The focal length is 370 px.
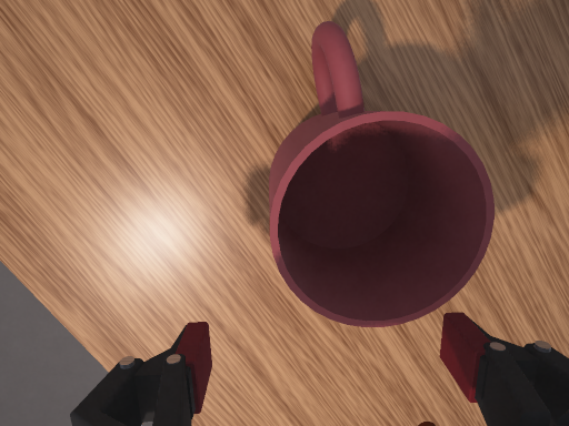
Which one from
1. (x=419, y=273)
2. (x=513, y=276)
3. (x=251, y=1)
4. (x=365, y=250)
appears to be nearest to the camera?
(x=419, y=273)

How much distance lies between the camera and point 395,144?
0.686 ft

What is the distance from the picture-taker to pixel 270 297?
23.6 cm

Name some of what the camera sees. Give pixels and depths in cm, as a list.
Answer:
- mug (373, 203): 21.8 cm

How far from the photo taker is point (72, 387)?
3.791 feet

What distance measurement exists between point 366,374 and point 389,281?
0.365 feet

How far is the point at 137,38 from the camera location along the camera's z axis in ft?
0.632

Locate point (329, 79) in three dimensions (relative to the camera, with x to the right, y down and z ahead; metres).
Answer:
(0.021, -0.064, 0.177)

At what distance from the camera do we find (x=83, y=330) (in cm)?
23.6

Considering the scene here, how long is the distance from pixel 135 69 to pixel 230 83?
5.0 cm

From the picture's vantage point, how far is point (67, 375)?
1.143m

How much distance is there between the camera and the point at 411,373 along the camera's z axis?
10.09 inches

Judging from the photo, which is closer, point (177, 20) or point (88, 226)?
point (177, 20)

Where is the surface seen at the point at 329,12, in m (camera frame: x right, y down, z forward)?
(0.023, -0.104, 0.193)

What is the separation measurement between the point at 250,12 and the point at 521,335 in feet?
0.866

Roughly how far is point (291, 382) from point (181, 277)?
0.104 m

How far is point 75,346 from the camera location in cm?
111.7

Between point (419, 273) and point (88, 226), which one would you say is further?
point (88, 226)
